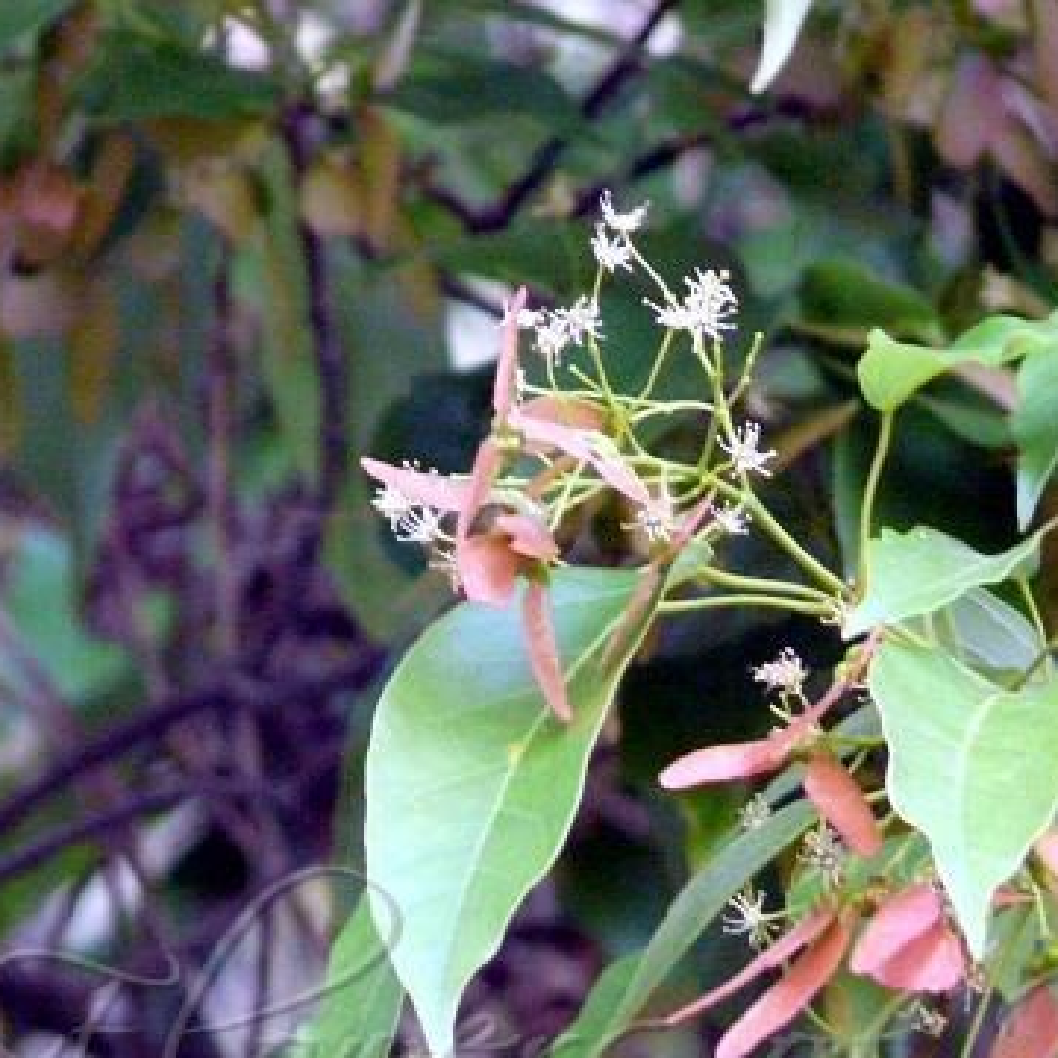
please estimate depth for the pink winged seed @ column 786, row 997
Measure in cm. Digits only. Answer: 60.7
Give the 3D distance separating the pink winged seed @ column 786, row 997 and the brown branch @ column 113, row 753. Measure in cm. Digits only. Answer: 58.3
How far from the camera would you say the green leaf @ column 483, row 780 is in cm? Digits only. Answer: 61.3
